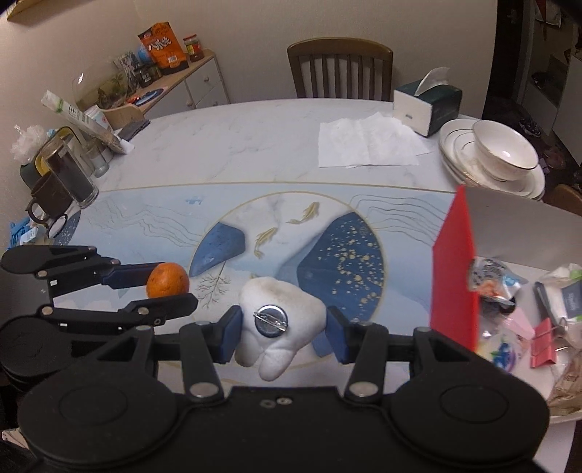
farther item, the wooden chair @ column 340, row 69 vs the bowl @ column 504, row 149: the wooden chair
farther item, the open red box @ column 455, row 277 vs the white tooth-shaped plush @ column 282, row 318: the open red box
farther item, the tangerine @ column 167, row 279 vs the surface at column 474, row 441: the tangerine @ column 167, row 279
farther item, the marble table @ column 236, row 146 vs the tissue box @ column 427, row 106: the marble table
